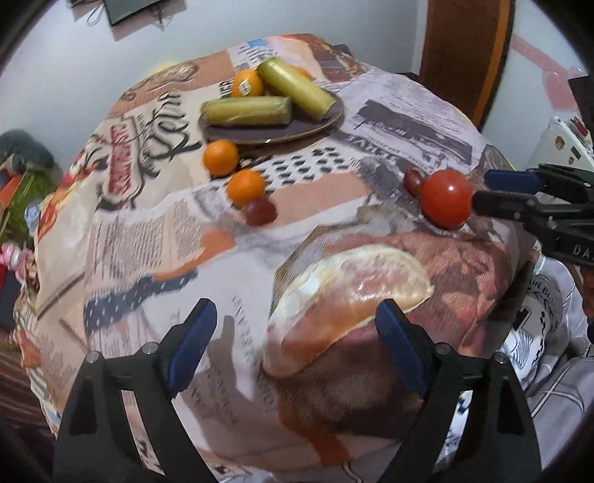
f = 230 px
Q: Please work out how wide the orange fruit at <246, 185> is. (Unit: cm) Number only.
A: 3
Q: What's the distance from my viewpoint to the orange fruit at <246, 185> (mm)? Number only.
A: 175
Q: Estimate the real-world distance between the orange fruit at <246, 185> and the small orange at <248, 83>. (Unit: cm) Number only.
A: 17
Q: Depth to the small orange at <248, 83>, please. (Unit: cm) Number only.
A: 24
